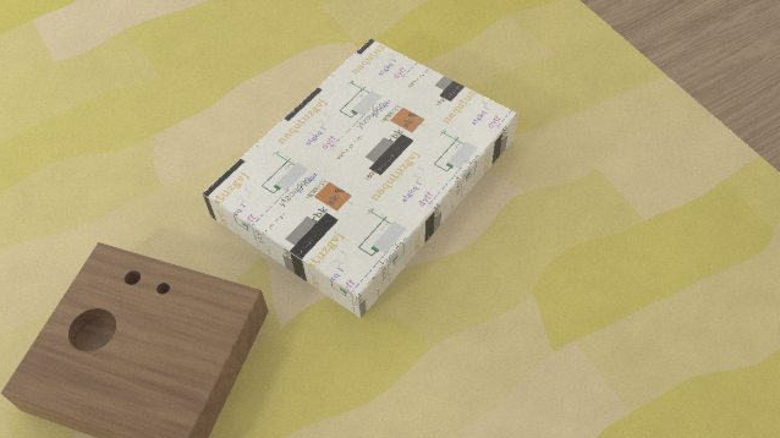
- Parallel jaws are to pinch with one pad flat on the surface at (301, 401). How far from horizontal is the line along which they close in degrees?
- 90 deg
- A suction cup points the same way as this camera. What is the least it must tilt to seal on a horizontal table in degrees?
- 35 deg
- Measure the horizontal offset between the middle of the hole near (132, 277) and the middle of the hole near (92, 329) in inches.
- 1.2in
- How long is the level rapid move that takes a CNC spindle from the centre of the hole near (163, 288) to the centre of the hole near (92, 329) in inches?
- 1.4in
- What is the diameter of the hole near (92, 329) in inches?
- 0.8in
